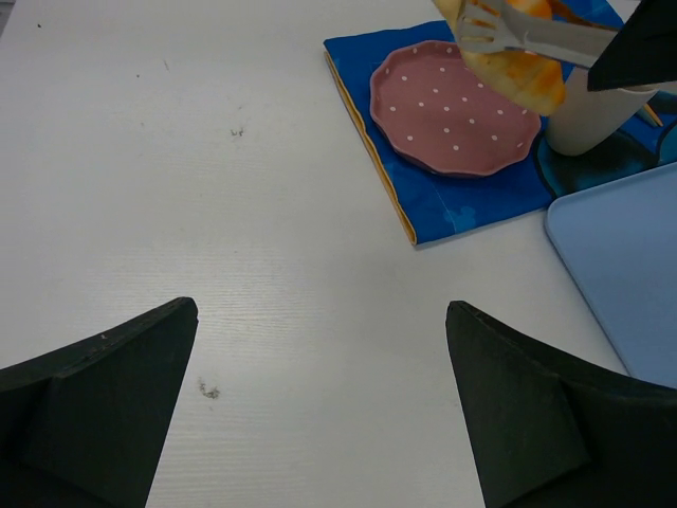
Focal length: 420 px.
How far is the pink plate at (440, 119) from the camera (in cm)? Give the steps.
True size ≈ 18.2 cm
Opposite edges: (384, 62), (505, 165)
Size in the image = sqrt((505 - 384)^2 + (165 - 62)^2) = 159 px
Depth = focal length * true size / size in the image = 420 * 18.2 / 159 = 48.1 cm
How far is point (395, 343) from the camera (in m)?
0.37
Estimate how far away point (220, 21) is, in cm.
51.5
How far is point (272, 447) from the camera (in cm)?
32.8
